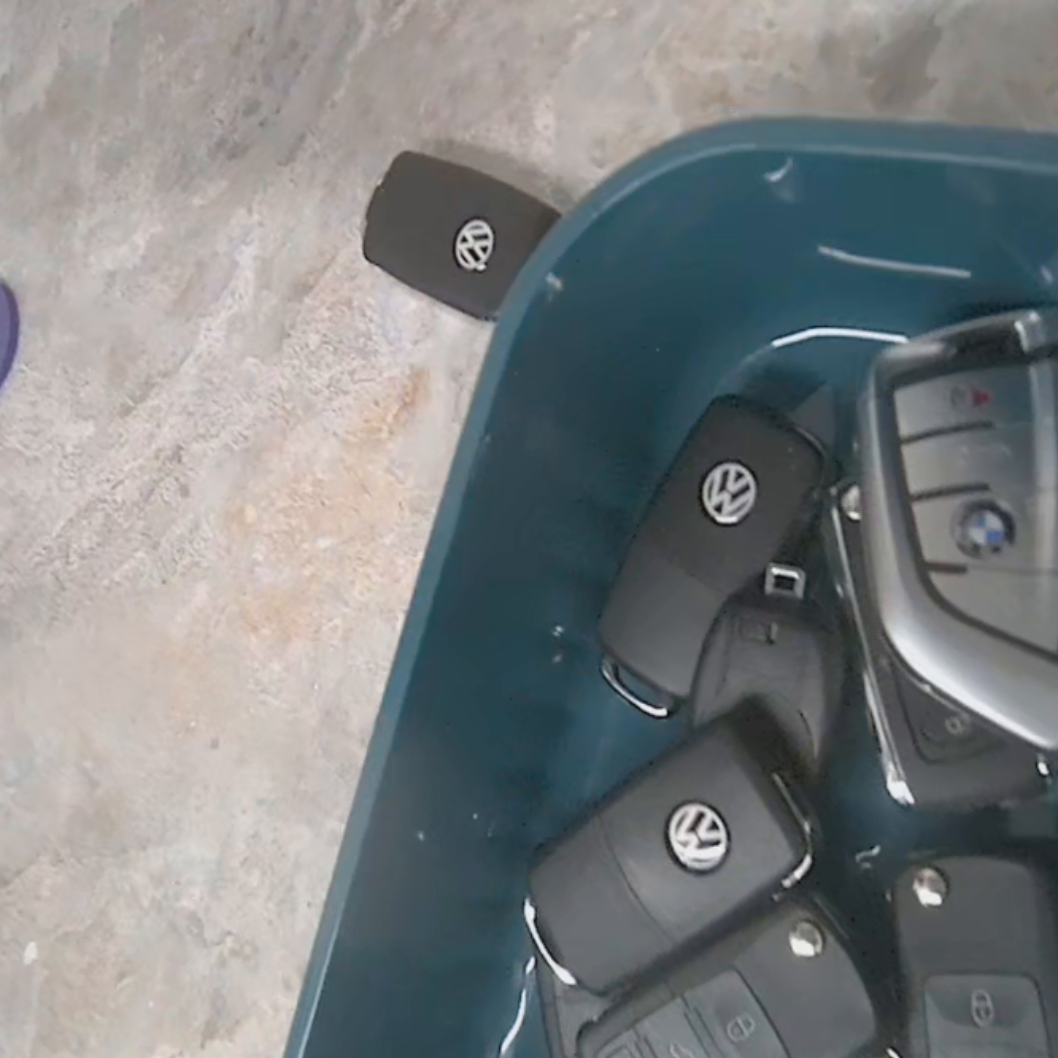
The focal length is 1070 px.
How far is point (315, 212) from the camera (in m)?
0.352
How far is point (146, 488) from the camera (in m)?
0.387
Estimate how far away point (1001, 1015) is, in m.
0.198
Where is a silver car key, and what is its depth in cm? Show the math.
Pixel: (976, 456)
Edges: (966, 323), (984, 716)
Apparent span = sqrt((984 - 966)**2 + (716 - 323)**2) = 393 px
Actual span ~ 7.3 cm
Distance = focal length * actual span / apparent span = 1070 * 7.3 / 393 = 19.9 cm
